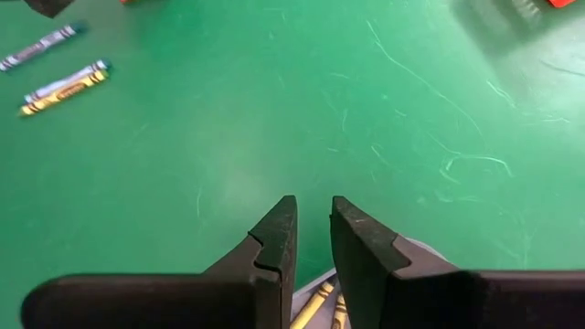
From where this photo was taken, how far away is the point at (x=80, y=80), in m? Answer: Approx. 0.274m.
The point at (x=575, y=62) is how far from the camera, in m? Answer: Approx. 0.270m.
Distance of the point at (x=349, y=108) from the lens, in m? Answer: Approx. 0.269m.
Camera distance of the point at (x=177, y=237), in m? Answer: Approx. 0.253m.
Depth reading at the point at (x=255, y=185), in m? Answer: Approx. 0.259m.
